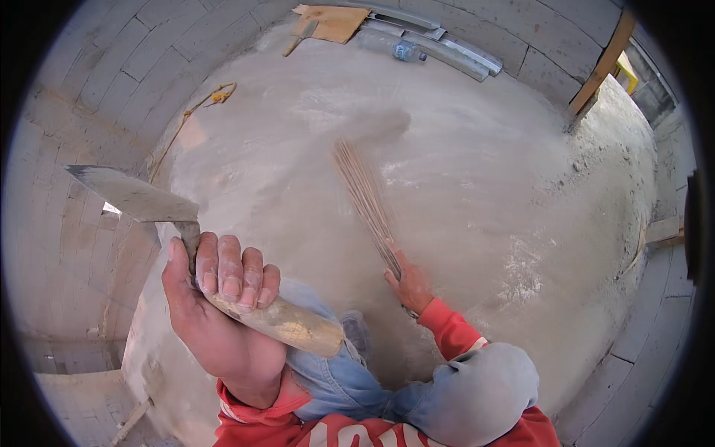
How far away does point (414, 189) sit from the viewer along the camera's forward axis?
63.2 centimetres

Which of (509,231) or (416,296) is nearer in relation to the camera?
(416,296)

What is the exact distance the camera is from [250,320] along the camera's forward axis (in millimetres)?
141

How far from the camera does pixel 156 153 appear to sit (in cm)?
107.3

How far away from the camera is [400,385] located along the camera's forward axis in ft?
1.64

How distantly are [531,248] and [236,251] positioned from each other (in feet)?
2.34

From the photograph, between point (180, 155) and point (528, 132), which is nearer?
point (528, 132)

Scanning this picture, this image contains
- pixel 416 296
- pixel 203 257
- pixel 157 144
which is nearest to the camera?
pixel 203 257

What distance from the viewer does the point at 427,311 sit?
436 mm

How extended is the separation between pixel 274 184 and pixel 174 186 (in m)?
0.70

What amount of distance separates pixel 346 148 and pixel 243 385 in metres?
0.60

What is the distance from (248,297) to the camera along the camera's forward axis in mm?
129

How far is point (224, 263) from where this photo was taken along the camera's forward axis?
5.00 inches

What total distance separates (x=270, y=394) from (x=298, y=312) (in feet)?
0.39

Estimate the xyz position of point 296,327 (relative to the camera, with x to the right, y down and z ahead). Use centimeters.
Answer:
(-4.1, 7.3, 15.3)

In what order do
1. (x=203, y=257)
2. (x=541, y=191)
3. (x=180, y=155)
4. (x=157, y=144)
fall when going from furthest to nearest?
1. (x=157, y=144)
2. (x=180, y=155)
3. (x=541, y=191)
4. (x=203, y=257)

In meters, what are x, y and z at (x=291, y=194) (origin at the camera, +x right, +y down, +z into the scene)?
(-0.198, -0.107, 0.717)

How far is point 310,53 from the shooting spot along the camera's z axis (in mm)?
843

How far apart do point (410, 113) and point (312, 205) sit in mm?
445

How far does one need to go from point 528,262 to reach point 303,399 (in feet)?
2.16

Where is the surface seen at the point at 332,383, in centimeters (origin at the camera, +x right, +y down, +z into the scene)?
(-2.7, 20.3, 24.5)

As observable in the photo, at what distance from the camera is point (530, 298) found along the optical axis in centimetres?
49.1
